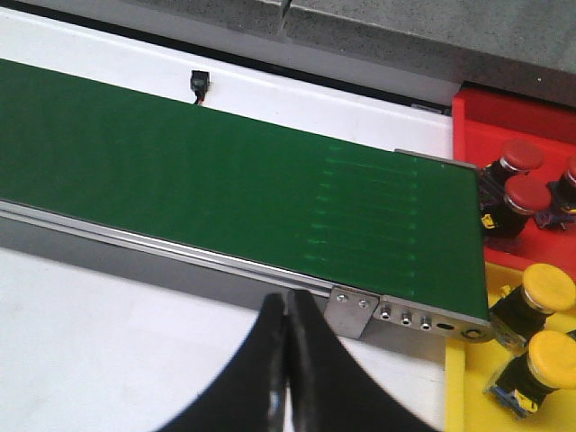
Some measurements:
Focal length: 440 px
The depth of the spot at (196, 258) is 31.7 centimeters.
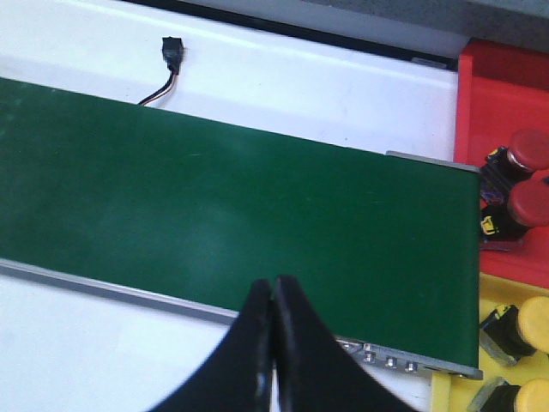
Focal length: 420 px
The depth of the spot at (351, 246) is 30.8 centimeters.
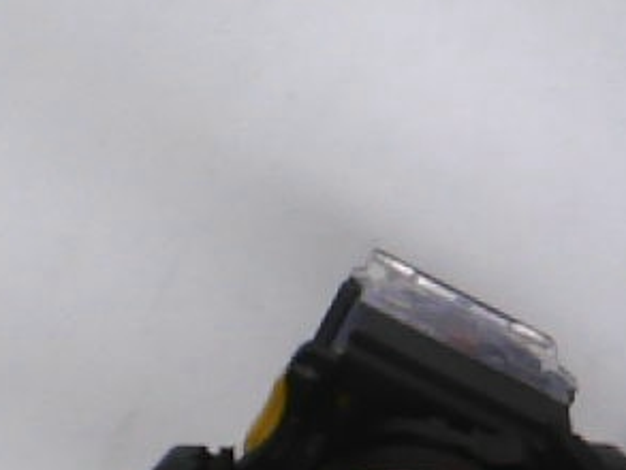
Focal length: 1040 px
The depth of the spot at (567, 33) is 28.4 centimeters.
